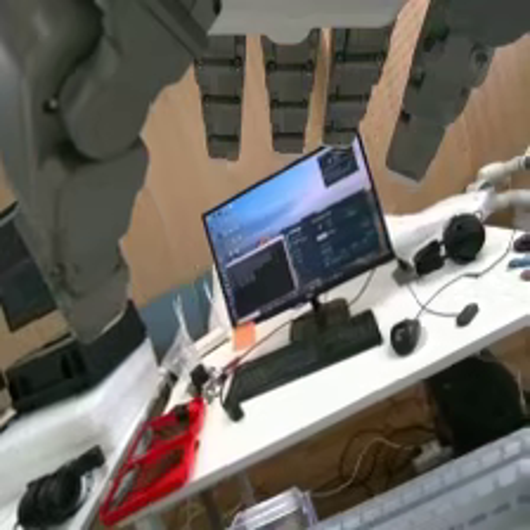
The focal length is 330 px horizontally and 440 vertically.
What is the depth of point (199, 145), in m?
2.64
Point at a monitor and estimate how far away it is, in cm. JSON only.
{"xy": [315, 225], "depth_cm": 101.6}
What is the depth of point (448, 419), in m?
0.93
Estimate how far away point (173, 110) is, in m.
2.62
